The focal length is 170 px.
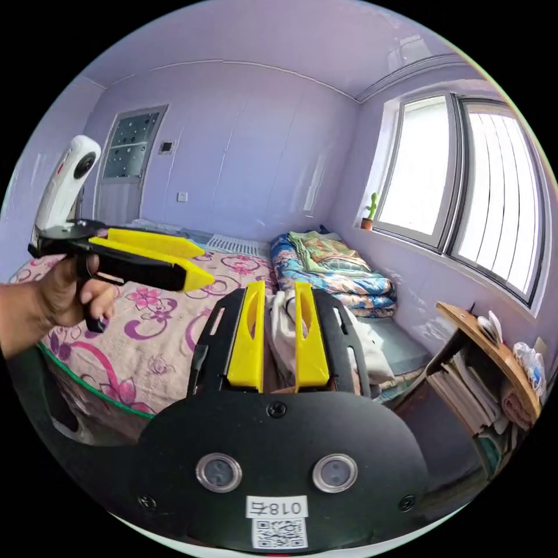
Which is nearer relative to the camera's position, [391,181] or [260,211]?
[391,181]

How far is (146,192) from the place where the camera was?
1.355m

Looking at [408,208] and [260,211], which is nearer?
[408,208]

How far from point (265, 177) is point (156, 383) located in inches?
75.87

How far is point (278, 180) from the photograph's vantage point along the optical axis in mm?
1629

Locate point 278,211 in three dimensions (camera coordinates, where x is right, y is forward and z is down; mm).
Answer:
(-33, 1777, -841)

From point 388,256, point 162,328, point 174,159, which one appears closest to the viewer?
point 162,328

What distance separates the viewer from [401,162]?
0.979 meters

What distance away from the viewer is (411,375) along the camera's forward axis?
1.532 ft

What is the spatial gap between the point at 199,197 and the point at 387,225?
6.145 feet

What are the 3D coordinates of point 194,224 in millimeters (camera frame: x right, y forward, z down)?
(-984, 1645, -689)

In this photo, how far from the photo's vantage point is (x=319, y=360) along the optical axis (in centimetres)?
6.7

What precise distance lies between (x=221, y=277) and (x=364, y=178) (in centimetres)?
160.4

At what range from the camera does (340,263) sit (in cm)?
101.9

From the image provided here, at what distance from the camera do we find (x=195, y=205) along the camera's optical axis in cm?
156.4

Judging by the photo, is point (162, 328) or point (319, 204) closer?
point (162, 328)

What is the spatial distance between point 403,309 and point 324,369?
3.683 feet

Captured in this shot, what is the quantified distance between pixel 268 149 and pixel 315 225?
1048mm

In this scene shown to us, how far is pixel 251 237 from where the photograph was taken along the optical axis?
184.3 cm

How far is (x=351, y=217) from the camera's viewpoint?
1508mm

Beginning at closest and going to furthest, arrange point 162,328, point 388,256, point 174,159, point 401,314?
1. point 162,328
2. point 401,314
3. point 388,256
4. point 174,159

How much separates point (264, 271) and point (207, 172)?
1.359 meters

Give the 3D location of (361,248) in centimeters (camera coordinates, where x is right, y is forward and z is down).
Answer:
(70.5, 133.5, -32.2)
